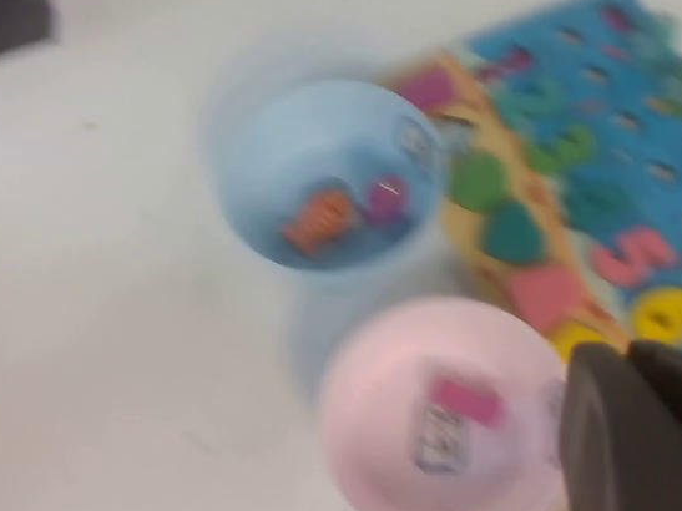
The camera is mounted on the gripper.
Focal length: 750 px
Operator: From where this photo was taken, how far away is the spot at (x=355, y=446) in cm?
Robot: 37.8
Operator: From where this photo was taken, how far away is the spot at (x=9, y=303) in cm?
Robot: 43.5
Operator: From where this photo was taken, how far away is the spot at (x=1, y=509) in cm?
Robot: 38.8
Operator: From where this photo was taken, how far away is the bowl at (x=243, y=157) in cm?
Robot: 43.3
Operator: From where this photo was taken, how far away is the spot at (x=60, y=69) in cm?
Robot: 50.0
